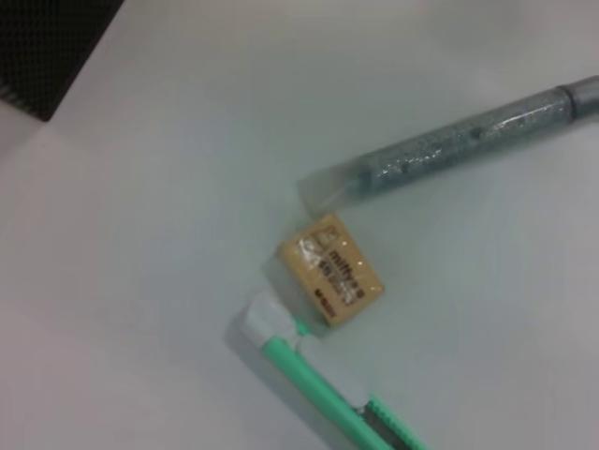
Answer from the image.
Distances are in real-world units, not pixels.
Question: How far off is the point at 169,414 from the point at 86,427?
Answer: 1 inch.

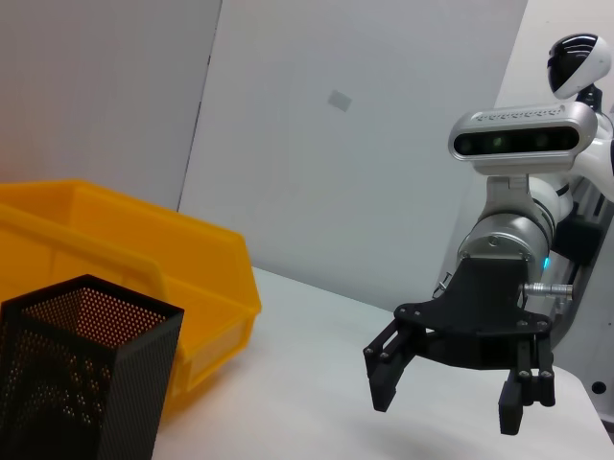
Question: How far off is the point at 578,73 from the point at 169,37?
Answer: 61 inches.

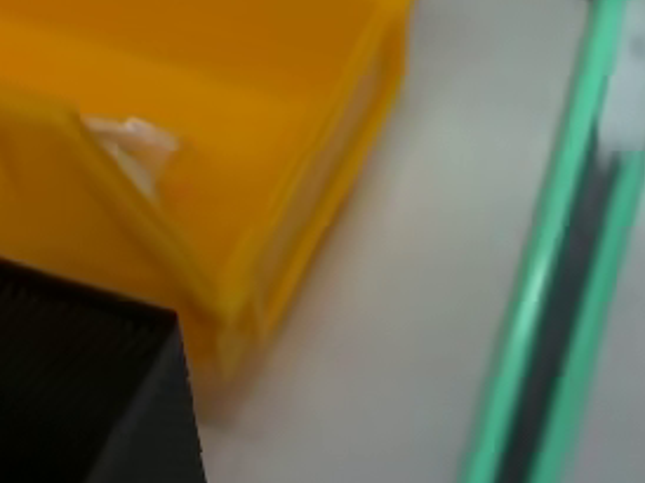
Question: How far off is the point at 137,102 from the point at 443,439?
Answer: 6 inches.

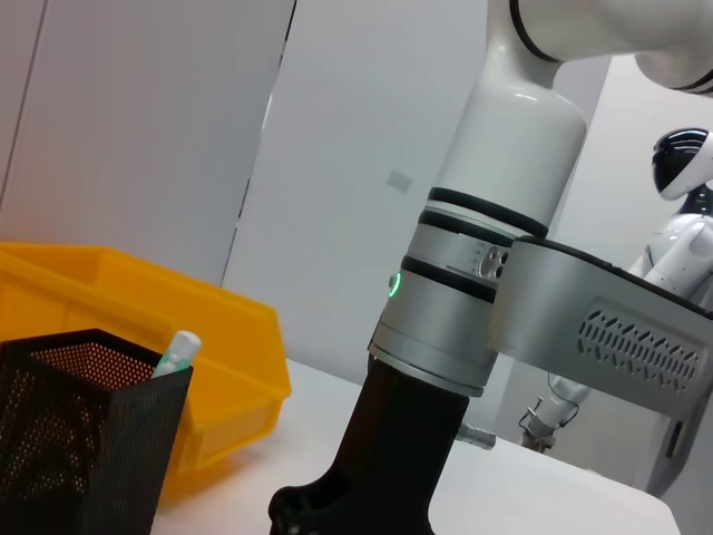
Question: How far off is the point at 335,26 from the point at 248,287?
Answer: 14 inches.

